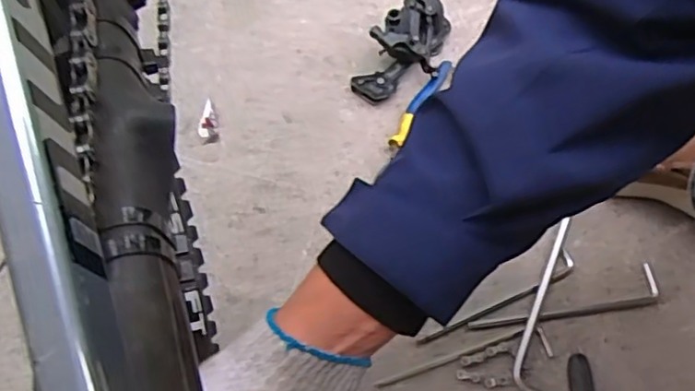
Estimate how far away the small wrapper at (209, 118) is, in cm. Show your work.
Edges: (207, 98), (208, 143)
True size ≈ 4.8 cm
Size in pixels = √((208 - 207)² + (143 - 98)²) = 45 px
Focal length ≈ 620 px
Depth = focal length × true size / size in pixels = 620 × 4.8 / 45 = 66.1 cm
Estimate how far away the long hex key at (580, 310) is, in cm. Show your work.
Edges: (468, 329), (651, 266)
True size ≈ 18.3 cm
Size in pixels = √((651 - 468)² + (329 - 266)²) = 194 px
Depth = focal length × true size / size in pixels = 620 × 18.3 / 194 = 58.5 cm
